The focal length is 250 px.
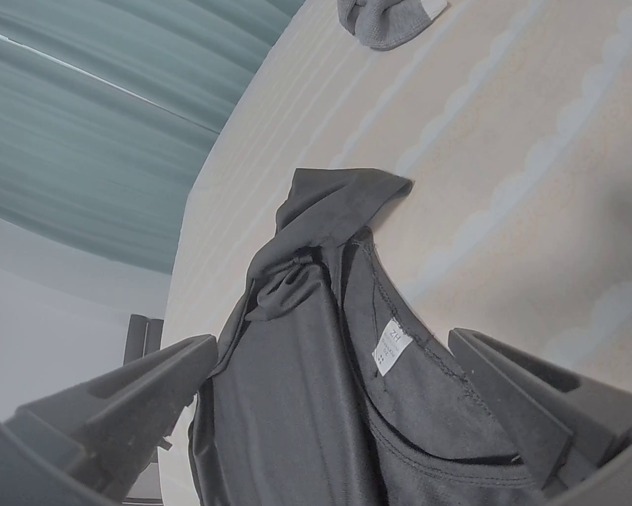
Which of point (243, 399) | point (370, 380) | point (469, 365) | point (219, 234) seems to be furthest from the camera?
point (219, 234)

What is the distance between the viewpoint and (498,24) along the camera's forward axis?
11.5cm

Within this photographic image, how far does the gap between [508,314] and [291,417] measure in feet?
0.61

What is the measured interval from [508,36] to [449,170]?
11.6cm

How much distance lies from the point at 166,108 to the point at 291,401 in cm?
160.1

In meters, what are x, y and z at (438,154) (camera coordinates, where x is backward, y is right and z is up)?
(-0.152, 0.083, 0.065)

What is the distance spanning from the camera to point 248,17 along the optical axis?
0.92 metres

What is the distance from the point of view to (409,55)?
189 millimetres

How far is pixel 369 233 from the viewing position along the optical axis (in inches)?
7.31

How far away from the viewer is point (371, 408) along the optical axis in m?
0.15

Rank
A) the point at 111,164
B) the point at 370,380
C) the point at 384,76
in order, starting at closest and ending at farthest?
1. the point at 370,380
2. the point at 384,76
3. the point at 111,164

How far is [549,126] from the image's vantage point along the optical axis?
0.307ft

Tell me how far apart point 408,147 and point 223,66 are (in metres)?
1.41

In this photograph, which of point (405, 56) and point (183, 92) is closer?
point (405, 56)

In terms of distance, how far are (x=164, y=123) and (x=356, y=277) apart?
63.71 inches

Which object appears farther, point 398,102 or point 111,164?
point 111,164

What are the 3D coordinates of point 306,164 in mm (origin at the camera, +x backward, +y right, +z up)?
(-293, -11, 105)

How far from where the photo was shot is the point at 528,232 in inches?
4.01

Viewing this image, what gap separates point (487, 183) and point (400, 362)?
11.5 centimetres

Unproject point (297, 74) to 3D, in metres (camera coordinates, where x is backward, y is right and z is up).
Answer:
(-0.433, -0.041, 0.357)

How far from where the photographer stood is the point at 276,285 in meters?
0.24

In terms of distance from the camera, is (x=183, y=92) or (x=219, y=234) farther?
(x=183, y=92)

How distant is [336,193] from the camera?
0.19 m
